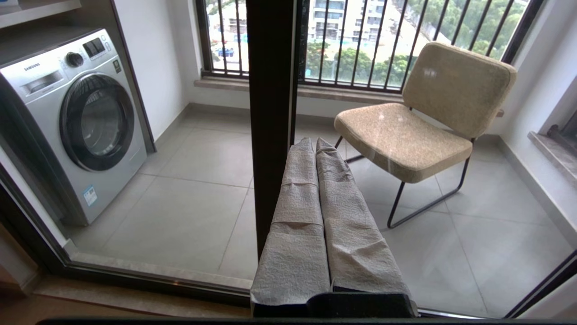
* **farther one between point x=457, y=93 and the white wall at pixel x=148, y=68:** the white wall at pixel x=148, y=68
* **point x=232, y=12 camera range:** 1.85 m
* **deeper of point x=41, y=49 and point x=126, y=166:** point x=126, y=166
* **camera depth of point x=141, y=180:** 1.66 m
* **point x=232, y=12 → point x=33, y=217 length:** 1.52 m
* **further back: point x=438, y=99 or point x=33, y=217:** point x=438, y=99
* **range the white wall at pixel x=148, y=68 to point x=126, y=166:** 0.57 m
